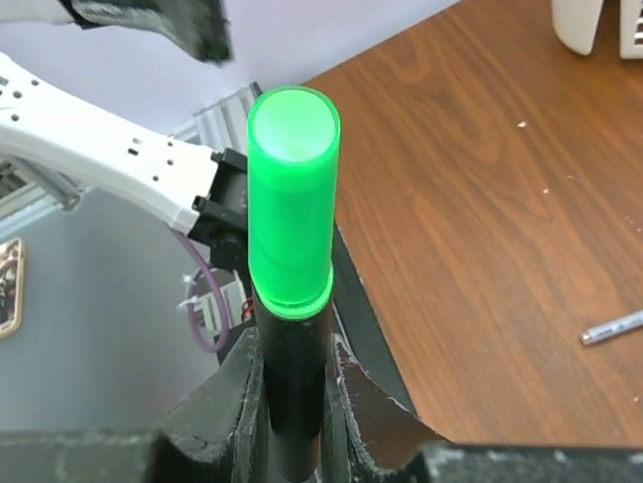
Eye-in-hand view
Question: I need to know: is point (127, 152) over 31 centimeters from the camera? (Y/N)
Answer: Y.

